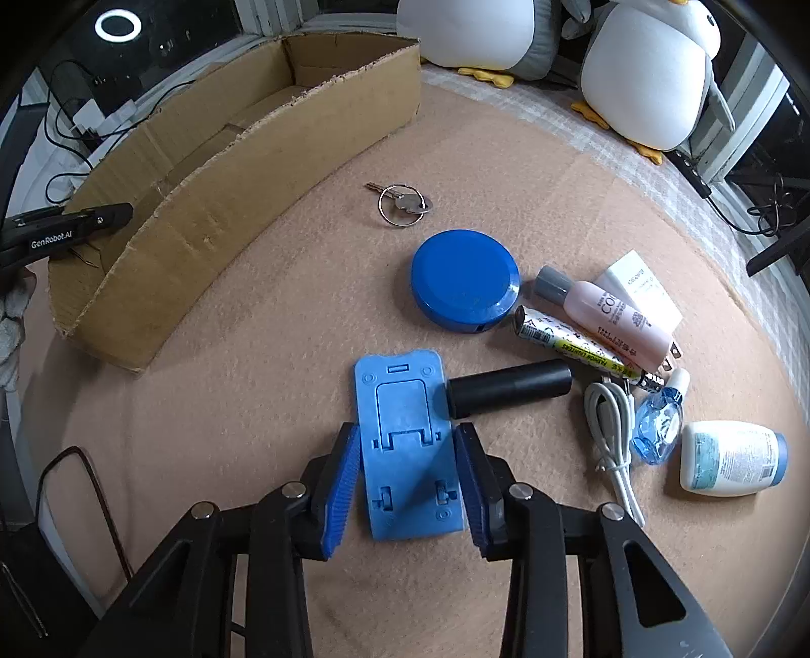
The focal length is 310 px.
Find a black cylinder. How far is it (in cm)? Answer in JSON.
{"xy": [509, 387], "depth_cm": 11.7}
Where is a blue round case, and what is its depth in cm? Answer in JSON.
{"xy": [464, 281], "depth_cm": 13.1}
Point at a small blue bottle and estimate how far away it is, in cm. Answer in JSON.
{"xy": [658, 425], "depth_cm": 11.0}
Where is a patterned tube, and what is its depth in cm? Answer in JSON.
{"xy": [572, 347], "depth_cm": 11.8}
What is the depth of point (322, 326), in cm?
14.0
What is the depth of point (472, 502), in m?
0.081
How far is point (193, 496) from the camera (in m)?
0.116
